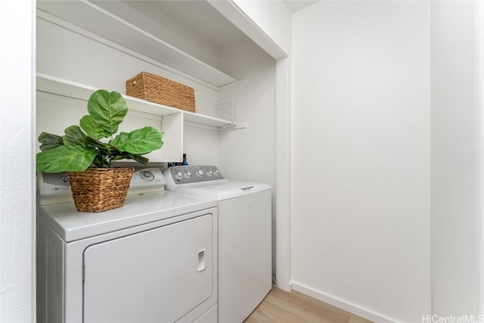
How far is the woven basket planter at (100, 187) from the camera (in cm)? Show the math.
Edges: (67, 174), (133, 174)
Real span ≈ 28.1 cm
Span in the image = 133 − 67 = 66 px
Focal length ≈ 190 px
Depth = focal length × real span ÷ span in the image = 190 × 28.1 ÷ 66 = 80.9 cm
